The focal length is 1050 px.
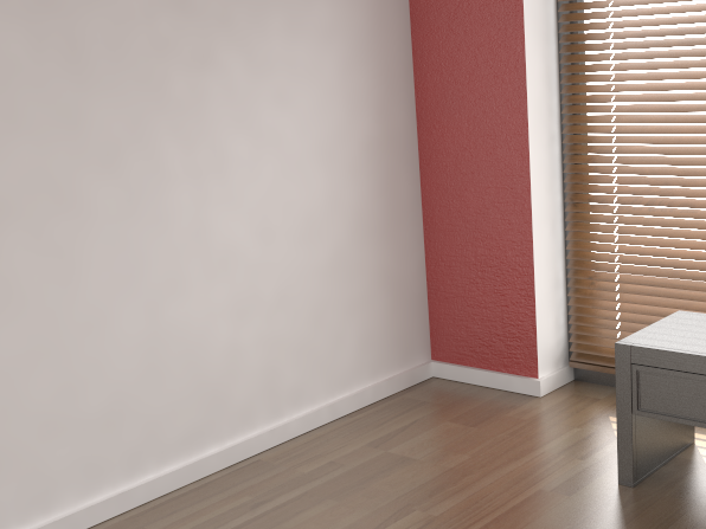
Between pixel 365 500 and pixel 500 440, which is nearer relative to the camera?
pixel 365 500

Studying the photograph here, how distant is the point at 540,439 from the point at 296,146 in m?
1.25

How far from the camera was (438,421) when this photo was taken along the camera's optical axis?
3.60 m

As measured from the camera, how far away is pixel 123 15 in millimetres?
2971

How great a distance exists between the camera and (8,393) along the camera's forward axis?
111 inches

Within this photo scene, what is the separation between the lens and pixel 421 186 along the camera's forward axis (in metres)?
3.97

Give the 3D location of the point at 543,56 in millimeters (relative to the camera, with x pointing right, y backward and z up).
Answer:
(660, -3618, 724)

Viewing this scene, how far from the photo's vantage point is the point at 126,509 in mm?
3087

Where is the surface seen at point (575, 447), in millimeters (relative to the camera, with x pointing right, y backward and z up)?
(699, -3263, -578)

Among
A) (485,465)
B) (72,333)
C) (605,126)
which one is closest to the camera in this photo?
(72,333)

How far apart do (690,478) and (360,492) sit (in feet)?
3.13

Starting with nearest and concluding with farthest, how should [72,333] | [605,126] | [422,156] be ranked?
[72,333]
[605,126]
[422,156]

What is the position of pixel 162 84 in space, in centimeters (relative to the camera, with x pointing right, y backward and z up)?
(-55, -309, 52)

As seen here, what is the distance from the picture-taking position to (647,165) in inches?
140

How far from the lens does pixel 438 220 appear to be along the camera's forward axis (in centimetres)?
394

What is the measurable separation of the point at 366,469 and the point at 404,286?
908 millimetres

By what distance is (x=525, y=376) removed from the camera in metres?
3.80

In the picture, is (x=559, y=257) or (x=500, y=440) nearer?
(x=500, y=440)

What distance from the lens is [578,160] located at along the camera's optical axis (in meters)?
3.68

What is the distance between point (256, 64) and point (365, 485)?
4.42 feet

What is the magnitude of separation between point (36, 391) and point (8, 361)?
0.39ft

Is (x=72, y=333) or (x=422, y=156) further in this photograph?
(x=422, y=156)

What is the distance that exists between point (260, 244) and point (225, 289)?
0.19m
